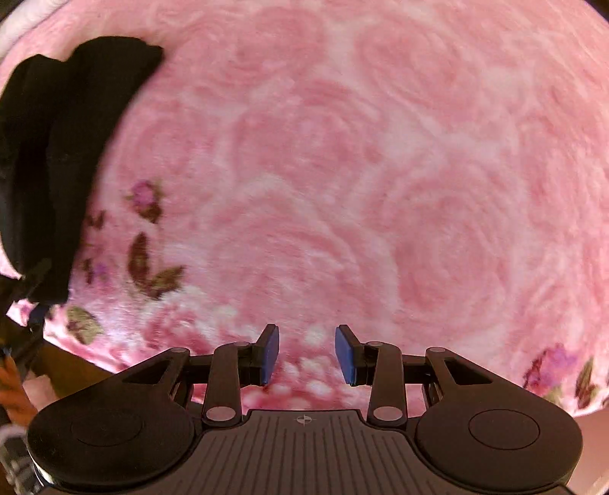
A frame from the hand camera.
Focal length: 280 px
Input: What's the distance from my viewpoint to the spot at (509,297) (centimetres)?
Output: The camera is 17.0 centimeters from the spot at (509,297).
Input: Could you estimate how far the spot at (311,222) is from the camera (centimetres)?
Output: Looks like 19.5 centimeters.
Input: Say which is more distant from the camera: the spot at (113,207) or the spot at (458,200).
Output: Farther: the spot at (113,207)
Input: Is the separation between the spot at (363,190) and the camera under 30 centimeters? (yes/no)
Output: yes
